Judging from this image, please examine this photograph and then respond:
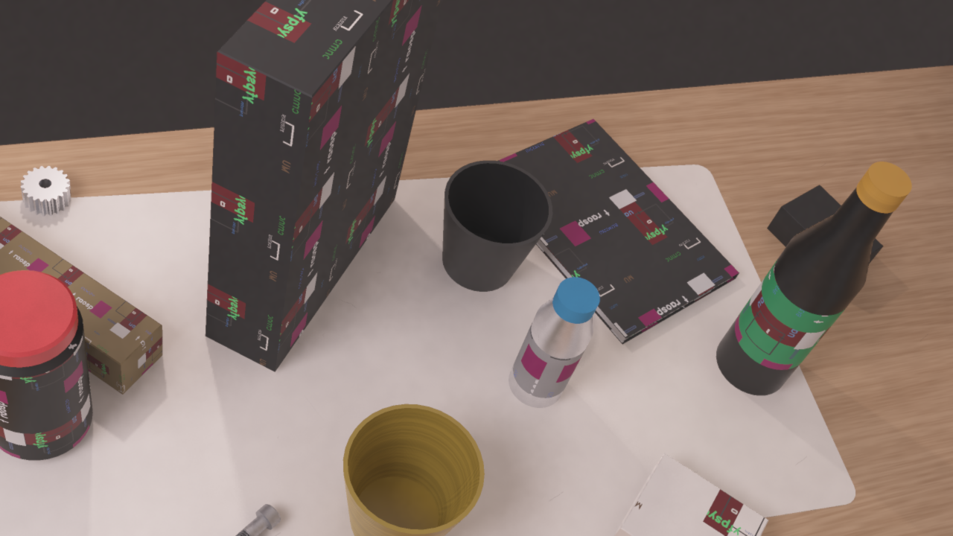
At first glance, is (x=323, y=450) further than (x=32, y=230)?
No

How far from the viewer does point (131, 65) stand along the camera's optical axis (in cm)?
197.5

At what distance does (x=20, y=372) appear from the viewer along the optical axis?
0.674 meters

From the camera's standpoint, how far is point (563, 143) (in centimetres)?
102.6

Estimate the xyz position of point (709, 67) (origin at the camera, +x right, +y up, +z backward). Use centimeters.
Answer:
(46.0, 39.7, -228.9)

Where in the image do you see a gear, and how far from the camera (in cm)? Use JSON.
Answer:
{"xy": [45, 190], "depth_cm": 87.1}

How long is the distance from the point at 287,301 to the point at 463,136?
12.01 inches

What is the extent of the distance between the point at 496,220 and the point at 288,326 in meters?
0.212

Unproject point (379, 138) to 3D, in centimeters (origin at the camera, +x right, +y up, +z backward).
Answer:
(-6.8, 9.0, -80.6)

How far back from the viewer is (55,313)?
681mm

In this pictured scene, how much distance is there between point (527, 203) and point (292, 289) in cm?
22.4

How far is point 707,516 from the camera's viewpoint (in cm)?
81.5

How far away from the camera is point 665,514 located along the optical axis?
0.810 meters

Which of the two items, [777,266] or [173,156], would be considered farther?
[173,156]

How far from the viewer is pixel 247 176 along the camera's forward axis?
2.261 feet

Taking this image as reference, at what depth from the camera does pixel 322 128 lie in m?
0.662

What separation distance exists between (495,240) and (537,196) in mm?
67

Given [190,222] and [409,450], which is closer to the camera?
[409,450]
